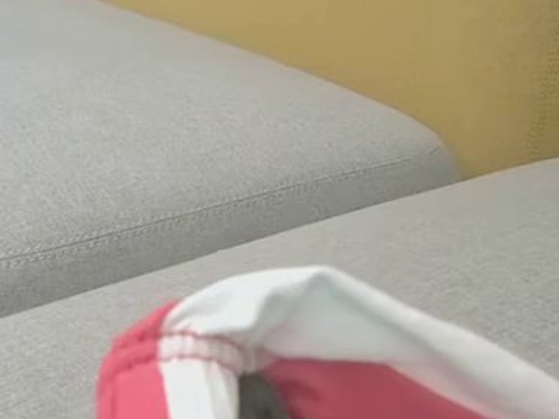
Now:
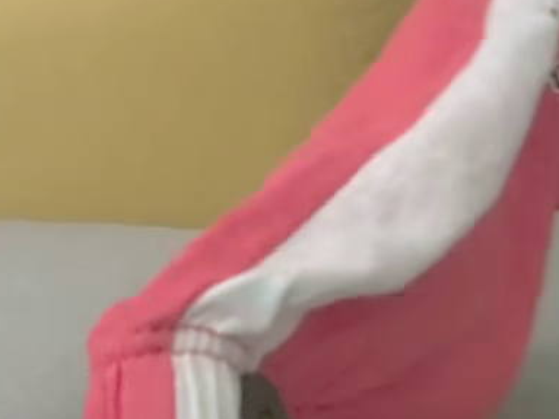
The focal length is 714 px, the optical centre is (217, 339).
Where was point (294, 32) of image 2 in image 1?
out of view
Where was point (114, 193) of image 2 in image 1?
[298, 38]
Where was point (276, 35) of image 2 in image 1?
out of view
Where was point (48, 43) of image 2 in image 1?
out of view
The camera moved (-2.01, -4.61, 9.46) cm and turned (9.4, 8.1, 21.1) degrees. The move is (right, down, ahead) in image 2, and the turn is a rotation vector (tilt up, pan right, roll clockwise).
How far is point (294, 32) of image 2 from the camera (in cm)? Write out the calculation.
Match in image 1: out of view, so can't triangulate
Estimated depth ≈ 63.7 cm
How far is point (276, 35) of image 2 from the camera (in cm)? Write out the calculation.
Match in image 1: out of view, so can't triangulate
Estimated depth ≈ 64.8 cm
